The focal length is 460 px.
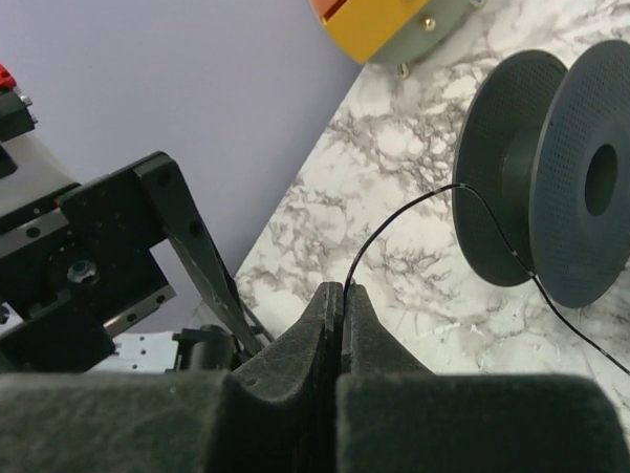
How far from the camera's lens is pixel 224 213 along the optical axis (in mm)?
862

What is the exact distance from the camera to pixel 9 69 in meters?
0.658

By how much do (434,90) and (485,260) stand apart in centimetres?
39.8

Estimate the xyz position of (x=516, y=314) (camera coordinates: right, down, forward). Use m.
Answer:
(0.200, 0.077, 0.432)

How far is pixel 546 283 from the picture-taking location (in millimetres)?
295

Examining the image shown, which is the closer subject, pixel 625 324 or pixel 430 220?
pixel 625 324

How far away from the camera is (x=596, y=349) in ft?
1.199

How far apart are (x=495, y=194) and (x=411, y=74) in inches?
17.48

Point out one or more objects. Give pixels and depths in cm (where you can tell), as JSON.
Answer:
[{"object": "black spool", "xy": [556, 179], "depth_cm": 27.6}, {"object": "thin black cable", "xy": [409, 205]}]

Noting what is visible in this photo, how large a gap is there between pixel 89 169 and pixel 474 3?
64.6 centimetres

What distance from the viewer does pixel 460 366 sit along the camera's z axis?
45.3 centimetres

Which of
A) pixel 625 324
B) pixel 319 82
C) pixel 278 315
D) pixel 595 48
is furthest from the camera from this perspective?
pixel 319 82

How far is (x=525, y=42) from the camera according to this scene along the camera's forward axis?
22.49 inches

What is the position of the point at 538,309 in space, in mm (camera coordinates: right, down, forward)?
(215, 71, 417)

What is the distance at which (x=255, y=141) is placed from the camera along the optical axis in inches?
33.22

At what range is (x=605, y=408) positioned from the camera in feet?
0.098

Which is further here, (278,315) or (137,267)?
(278,315)

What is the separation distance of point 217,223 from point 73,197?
0.625 metres
